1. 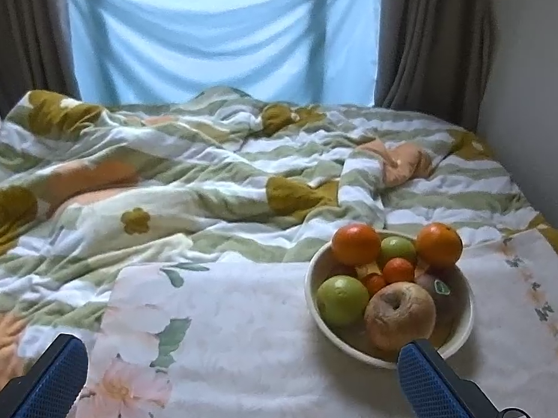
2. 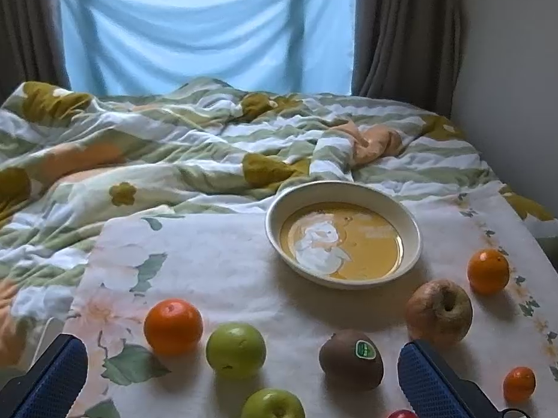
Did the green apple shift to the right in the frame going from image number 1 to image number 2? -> no
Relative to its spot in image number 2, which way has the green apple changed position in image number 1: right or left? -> right
